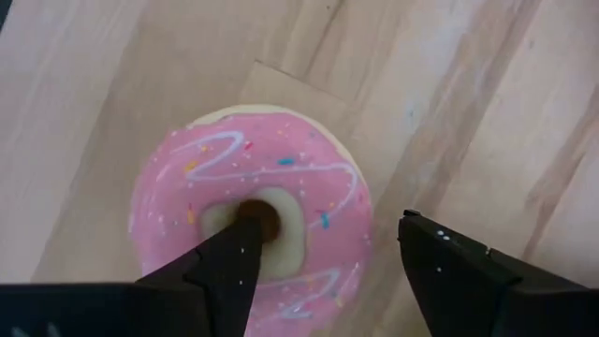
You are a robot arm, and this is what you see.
### What's the depth of the pink donut at (281, 168) in this frame? Report lengths in m. Number only.
0.091

### Find out if the surface at (406, 258) is farther than 0.2 meters from the camera
Reply YES or NO.
NO.

### Using depth, how far is the surface at (365, 323) from the pink donut at (281, 168)? Report lengths in m. Number only.
0.080

